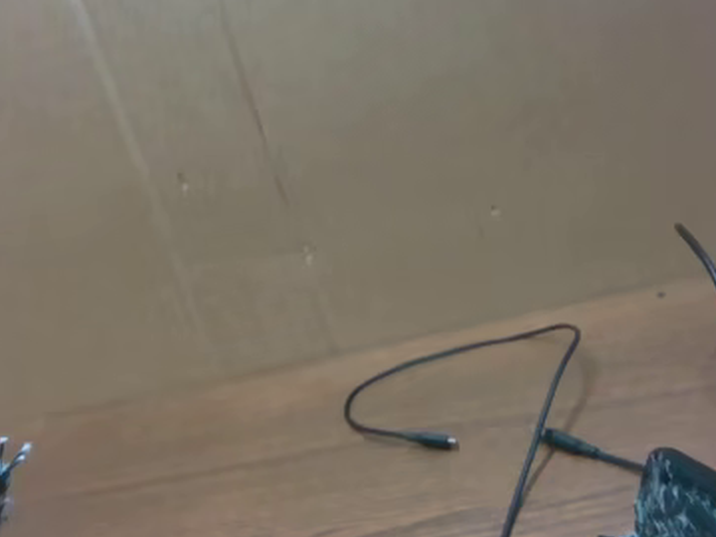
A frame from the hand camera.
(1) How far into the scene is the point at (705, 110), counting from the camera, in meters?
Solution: Approximately 0.567 m
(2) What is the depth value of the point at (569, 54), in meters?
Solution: Approximately 0.563 m
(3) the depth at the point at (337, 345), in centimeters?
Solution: Approximately 69.8 cm
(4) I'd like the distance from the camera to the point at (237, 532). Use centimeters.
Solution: Approximately 48.4 cm
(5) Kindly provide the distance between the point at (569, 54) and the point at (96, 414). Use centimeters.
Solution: Approximately 63.4 cm
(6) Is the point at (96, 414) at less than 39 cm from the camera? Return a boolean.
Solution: False
